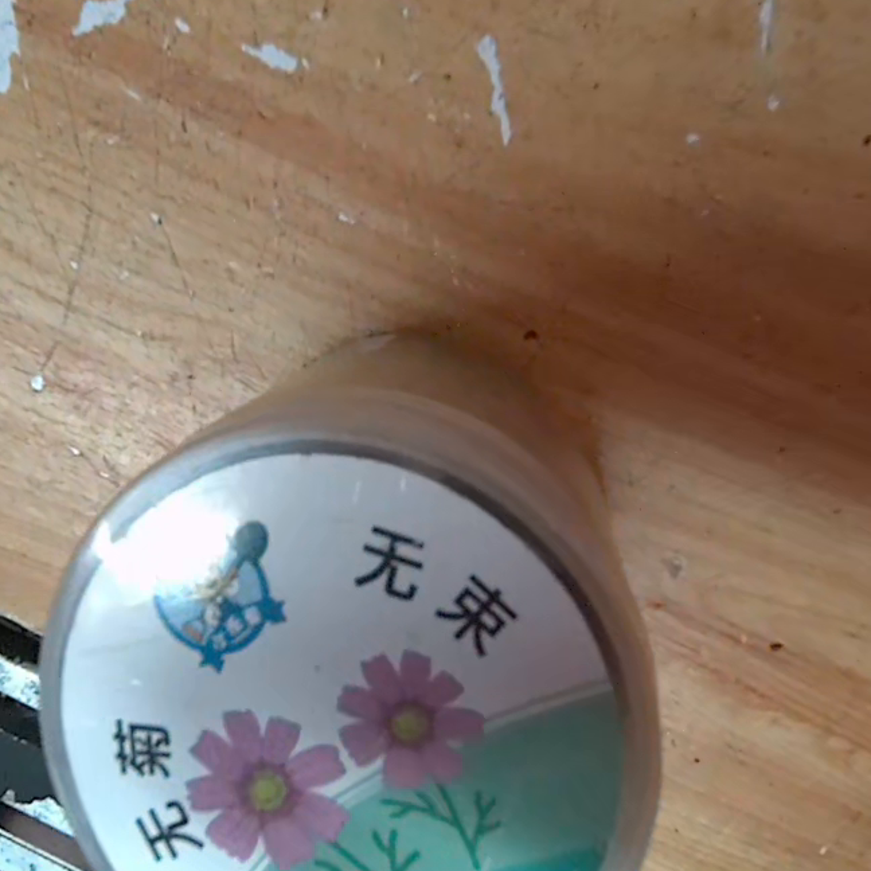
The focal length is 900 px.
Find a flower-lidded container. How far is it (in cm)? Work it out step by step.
Pixel: (350, 729)
Endpoints: (97, 869), (618, 564)
Size in the image = sqrt((618 - 97)^2 + (869 - 564)^2) = 604 px
Real size ≈ 8.3 cm
Depth = focal length * real size / size in the image = 900 * 8.3 / 604 = 12.4 cm
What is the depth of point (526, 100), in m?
0.18
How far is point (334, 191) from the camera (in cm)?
18.7
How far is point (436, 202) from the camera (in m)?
0.18
